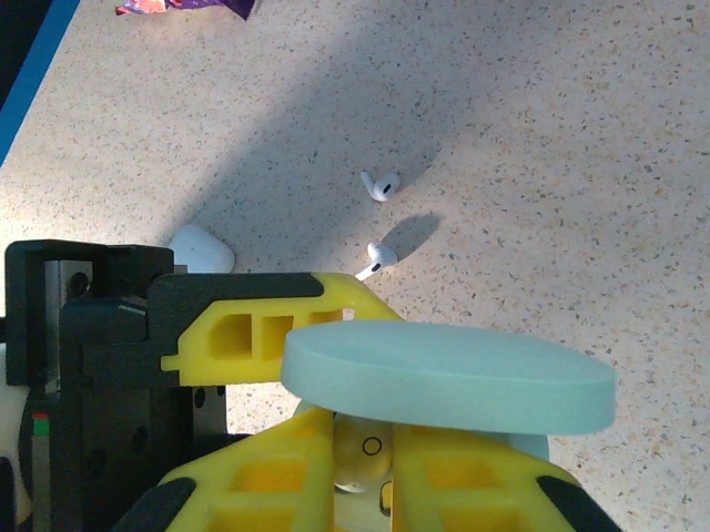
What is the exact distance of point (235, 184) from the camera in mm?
362

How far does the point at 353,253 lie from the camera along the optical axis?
310 millimetres

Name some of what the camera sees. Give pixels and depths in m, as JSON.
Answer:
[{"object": "white case", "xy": [202, 248], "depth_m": 0.337}, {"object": "mint lid", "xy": [444, 377], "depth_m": 0.062}, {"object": "white earbud", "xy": [368, 457], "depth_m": 0.094}]

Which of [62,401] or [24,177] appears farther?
[24,177]

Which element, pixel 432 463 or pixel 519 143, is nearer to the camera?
pixel 432 463

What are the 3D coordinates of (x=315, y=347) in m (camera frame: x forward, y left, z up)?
(0.072, 0.007, -0.013)

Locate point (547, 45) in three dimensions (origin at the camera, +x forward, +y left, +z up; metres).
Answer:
(0.289, -0.128, 0.151)

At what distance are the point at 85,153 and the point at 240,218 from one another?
0.221 meters

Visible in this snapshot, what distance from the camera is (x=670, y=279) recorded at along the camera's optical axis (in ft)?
0.775

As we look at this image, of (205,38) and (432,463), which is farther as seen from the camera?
(205,38)

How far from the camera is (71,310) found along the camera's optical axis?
9.6 cm

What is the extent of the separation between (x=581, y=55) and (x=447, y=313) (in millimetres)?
189

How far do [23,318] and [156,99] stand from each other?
1.267ft

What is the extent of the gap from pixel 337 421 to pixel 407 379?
0.123 ft

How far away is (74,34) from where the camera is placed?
0.497 meters

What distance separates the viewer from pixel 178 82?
0.415m

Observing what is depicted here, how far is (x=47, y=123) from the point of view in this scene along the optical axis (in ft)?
1.576

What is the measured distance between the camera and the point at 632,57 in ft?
0.878
